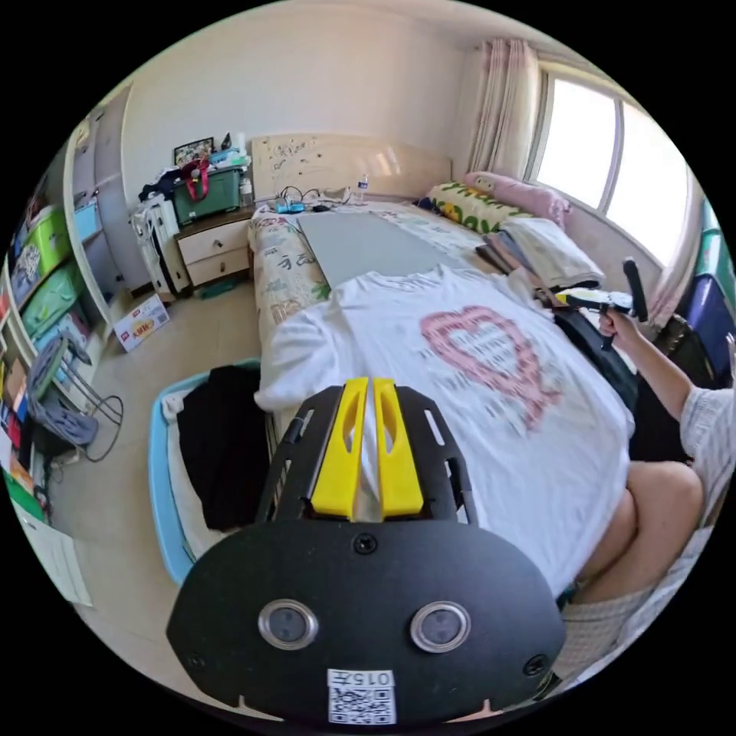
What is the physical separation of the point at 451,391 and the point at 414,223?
3.725 ft

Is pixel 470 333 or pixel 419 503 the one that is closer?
pixel 419 503

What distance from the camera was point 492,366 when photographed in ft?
1.027

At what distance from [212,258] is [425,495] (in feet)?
5.275

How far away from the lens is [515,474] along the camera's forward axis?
20.1 cm

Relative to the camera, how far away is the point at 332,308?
1.273 ft

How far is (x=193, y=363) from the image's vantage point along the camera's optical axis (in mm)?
850

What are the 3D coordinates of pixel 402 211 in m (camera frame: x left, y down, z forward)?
(-0.217, -1.149, 1.233)

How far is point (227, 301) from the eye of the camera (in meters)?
1.152

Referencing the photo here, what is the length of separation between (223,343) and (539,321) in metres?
1.283

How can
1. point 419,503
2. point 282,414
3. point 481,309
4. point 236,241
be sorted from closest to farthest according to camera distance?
point 419,503
point 282,414
point 481,309
point 236,241

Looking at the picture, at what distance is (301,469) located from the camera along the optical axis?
0.231 feet

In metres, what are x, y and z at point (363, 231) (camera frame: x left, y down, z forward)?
(0.032, -0.587, 0.756)

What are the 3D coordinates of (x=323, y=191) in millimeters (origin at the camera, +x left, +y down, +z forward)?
(328, -1250, 1115)

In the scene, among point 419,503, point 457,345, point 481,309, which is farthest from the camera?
point 481,309

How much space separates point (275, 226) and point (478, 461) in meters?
1.162

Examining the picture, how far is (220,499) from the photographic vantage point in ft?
1.021

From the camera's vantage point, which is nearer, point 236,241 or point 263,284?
point 263,284

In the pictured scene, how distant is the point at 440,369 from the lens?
301 millimetres

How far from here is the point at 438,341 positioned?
1.117 ft

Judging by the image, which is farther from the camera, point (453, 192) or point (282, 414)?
point (453, 192)

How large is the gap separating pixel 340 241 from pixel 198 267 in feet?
3.604

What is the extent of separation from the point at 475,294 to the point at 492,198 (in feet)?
4.478
